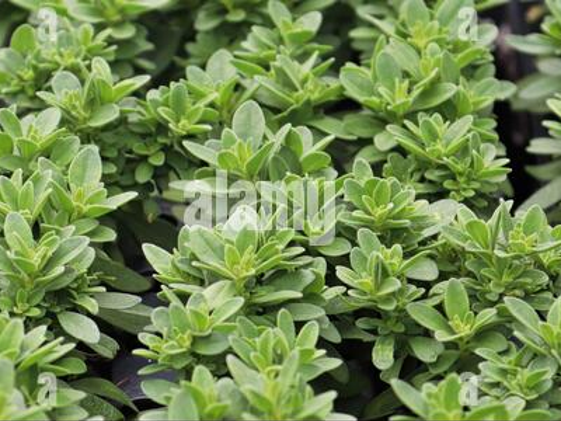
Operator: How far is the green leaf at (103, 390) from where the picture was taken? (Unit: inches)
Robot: Approximately 25.0 in.
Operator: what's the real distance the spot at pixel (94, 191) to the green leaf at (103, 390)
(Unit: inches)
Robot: Approximately 3.3 in.
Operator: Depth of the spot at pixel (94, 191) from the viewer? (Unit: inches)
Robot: Approximately 25.9 in.
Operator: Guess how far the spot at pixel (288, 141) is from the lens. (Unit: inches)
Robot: Approximately 27.0 in.
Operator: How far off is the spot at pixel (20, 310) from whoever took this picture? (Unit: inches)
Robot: Approximately 24.1 in.
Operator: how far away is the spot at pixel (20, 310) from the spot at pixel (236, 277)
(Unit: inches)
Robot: Approximately 3.3 in.
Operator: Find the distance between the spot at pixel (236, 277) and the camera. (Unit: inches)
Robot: Approximately 24.1 in.
